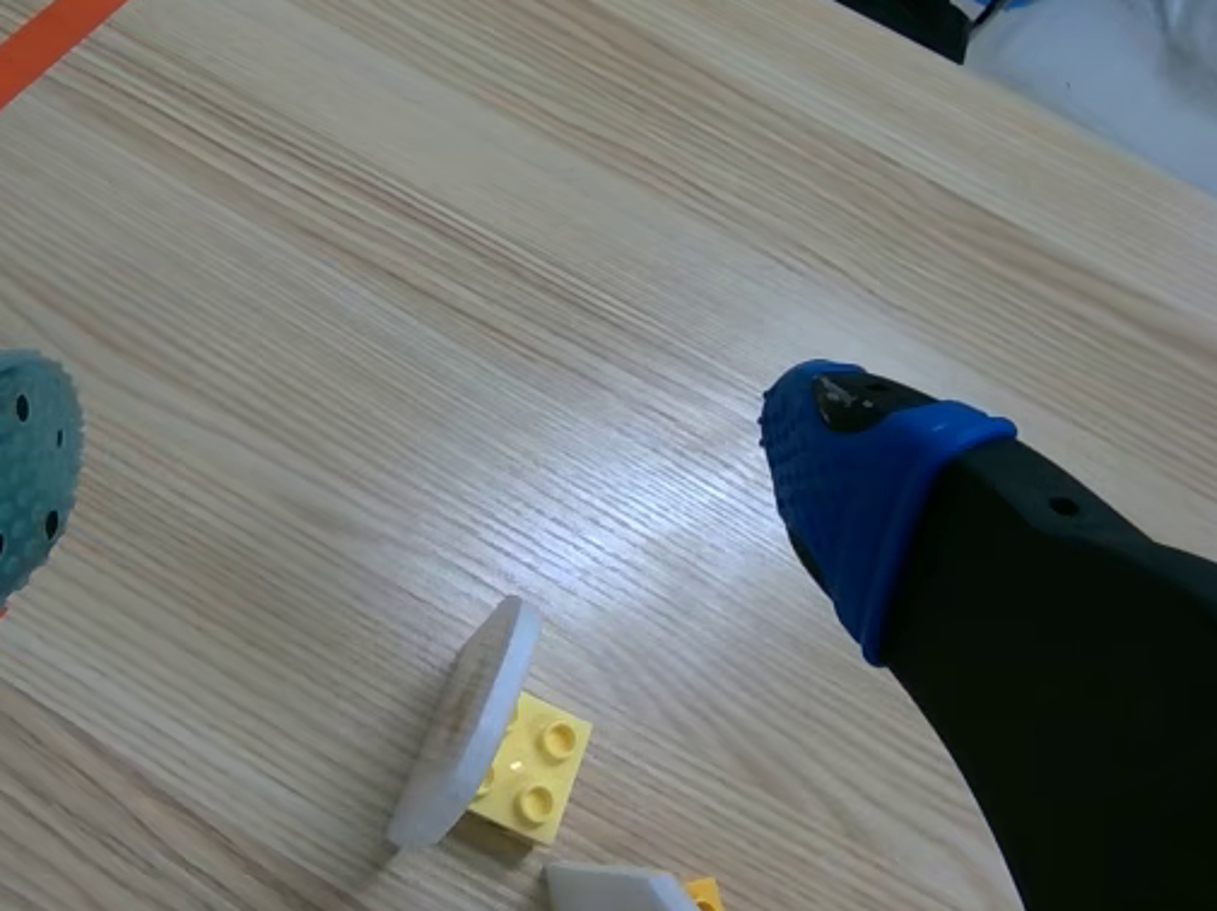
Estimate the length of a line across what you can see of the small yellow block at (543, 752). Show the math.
Actual size ~ 3.0 cm
Opposite edges: (509, 828), (562, 712)
Size in pixels = sqrt((562 - 509)**2 + (828 - 712)**2) = 128 px
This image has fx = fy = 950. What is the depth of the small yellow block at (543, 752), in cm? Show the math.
Distance = focal length * actual size / size in pixels = 950 * 3.0 / 128 = 22.3 cm
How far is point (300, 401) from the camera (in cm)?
29.4
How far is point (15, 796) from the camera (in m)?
0.235
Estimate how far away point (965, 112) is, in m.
0.406
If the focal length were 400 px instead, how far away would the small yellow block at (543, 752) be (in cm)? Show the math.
Distance = focal length * actual size / size in pixels = 400 * 3.0 / 128 = 9.4 cm
